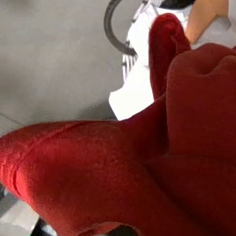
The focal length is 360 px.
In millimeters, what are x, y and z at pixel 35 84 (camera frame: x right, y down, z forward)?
(-230, -98, 1122)

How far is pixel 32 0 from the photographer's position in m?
1.084

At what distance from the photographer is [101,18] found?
39.78 inches

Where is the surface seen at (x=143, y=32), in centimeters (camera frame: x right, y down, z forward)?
(4.6, -14.7, 62.4)

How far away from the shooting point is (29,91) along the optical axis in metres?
1.134

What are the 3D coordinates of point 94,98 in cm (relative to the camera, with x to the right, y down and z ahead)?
(-6.0, -5.5, 105.6)

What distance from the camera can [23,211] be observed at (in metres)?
0.851

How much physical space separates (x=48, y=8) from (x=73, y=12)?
0.078m

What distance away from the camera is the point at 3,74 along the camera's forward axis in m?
1.157

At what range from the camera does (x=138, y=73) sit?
2.072 feet

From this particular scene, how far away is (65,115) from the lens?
1.090 m

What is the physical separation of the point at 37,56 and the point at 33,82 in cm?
7.7

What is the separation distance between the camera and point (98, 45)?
1.028 m

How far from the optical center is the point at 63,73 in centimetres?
108.2

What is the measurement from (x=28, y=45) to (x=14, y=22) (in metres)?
0.076
